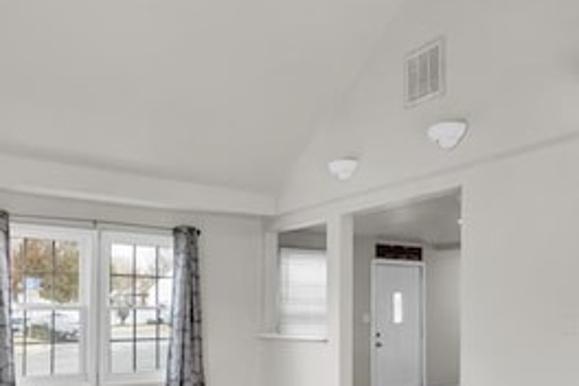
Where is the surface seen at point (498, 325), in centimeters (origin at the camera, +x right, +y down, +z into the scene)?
(133, 84, 370)

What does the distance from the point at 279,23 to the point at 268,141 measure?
1.35 metres

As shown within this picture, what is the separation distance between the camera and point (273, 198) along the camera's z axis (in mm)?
6515

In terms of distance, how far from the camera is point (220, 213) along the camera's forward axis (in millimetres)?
6495

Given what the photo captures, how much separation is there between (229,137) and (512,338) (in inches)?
122

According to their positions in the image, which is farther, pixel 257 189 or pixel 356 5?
pixel 257 189

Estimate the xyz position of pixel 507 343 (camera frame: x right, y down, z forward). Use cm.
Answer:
(137, 94, 362)

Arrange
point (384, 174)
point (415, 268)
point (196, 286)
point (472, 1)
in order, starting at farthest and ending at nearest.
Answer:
point (415, 268) → point (196, 286) → point (384, 174) → point (472, 1)

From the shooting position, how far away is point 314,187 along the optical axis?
229 inches

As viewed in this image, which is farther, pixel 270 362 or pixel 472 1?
pixel 270 362

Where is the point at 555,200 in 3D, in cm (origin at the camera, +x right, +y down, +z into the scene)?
(156, 4, 343)

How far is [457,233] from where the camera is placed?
7992 mm

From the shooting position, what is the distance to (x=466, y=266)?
399 centimetres

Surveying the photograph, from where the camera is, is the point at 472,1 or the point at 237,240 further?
the point at 237,240

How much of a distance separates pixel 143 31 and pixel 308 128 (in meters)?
1.67

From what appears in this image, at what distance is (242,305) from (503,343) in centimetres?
344

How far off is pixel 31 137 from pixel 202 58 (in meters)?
1.52

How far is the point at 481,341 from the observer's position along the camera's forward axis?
3803 millimetres

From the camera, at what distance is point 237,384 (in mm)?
6403

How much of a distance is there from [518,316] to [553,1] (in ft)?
6.03

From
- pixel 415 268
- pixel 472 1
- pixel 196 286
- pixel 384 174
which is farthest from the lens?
pixel 415 268

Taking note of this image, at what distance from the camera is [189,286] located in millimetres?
6179

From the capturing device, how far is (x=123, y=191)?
5.85 meters
